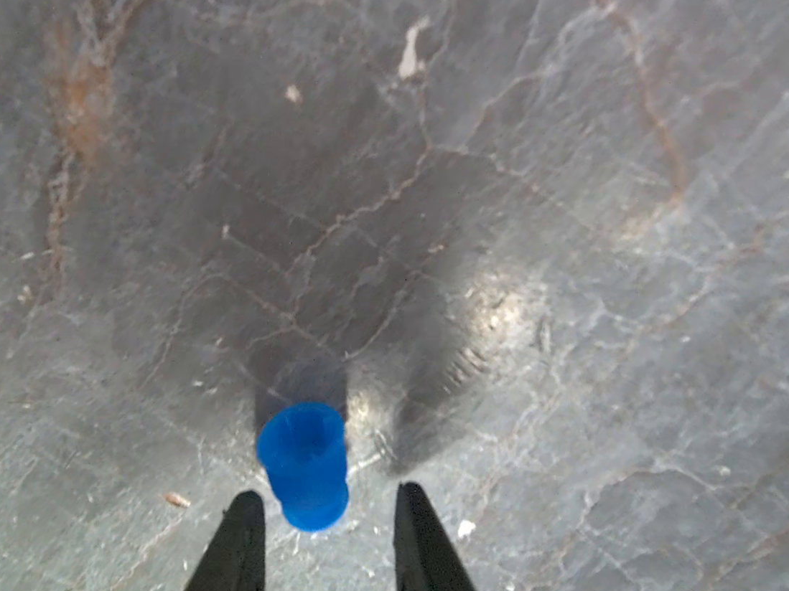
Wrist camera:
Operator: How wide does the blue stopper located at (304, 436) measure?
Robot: 0.016 m.
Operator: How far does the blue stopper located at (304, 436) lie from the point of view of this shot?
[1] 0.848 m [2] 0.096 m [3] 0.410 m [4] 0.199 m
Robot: [2] 0.096 m
